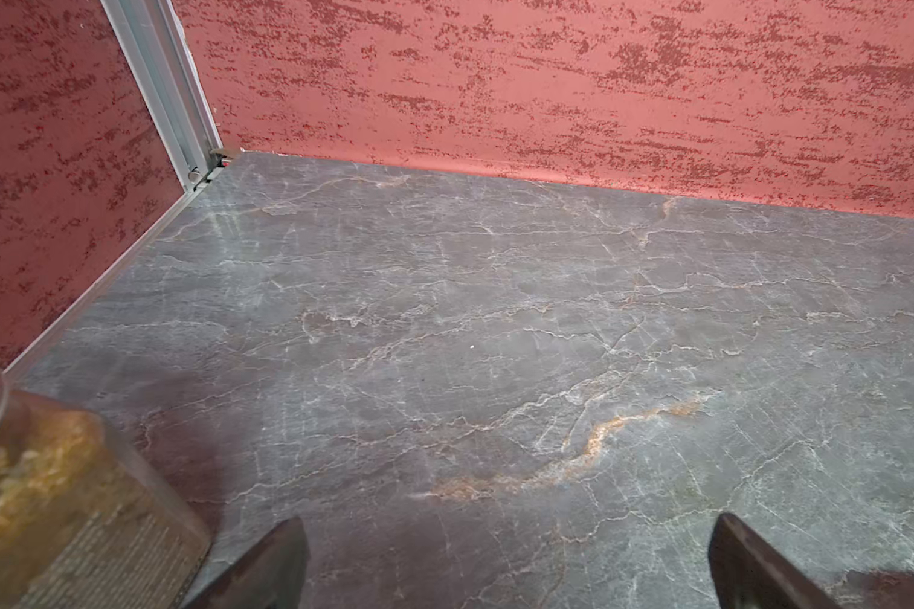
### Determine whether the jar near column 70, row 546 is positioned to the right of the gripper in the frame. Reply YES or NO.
NO

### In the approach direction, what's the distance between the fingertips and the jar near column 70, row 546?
Estimated 0.4 in.

